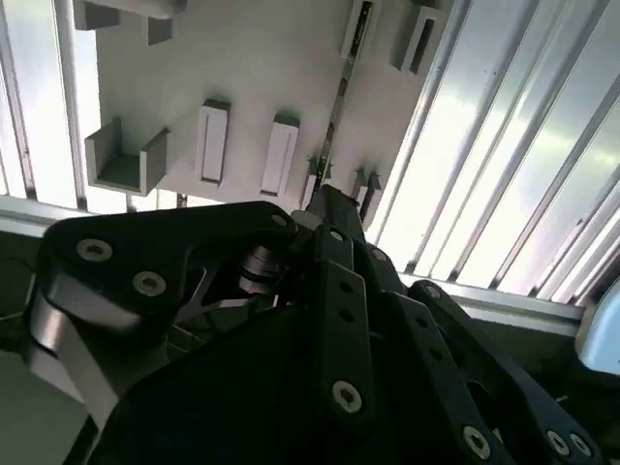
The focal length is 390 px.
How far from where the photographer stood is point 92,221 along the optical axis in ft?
0.26

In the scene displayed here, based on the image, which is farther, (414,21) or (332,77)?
(332,77)

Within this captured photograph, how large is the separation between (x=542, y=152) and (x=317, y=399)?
285 millimetres

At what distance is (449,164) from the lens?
0.28m

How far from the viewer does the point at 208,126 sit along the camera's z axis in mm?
255

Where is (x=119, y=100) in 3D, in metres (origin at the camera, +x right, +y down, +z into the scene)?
(-0.127, -0.087, 0.256)

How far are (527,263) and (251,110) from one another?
264 mm

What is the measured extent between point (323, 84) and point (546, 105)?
15.4 cm

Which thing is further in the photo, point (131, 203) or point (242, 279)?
point (131, 203)

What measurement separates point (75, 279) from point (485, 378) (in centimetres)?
9.8

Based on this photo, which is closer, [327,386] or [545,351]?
[327,386]

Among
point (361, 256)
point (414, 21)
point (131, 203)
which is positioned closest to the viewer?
point (361, 256)

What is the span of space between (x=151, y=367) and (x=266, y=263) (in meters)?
0.05

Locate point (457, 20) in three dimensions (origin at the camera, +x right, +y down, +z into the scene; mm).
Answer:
(92, -128, 233)

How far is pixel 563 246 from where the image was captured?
1.052 ft

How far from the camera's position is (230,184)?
28.8 centimetres

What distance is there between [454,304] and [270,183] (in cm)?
18.1

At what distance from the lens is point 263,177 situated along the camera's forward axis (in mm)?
275

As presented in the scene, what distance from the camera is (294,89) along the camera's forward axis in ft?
0.82

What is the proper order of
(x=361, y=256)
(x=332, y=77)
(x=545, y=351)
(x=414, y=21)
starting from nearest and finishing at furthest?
(x=361, y=256)
(x=414, y=21)
(x=332, y=77)
(x=545, y=351)

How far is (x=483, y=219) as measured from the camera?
309mm

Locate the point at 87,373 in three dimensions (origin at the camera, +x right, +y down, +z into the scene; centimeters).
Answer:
(-4.0, 2.6, 6.9)

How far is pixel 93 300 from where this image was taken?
68 millimetres
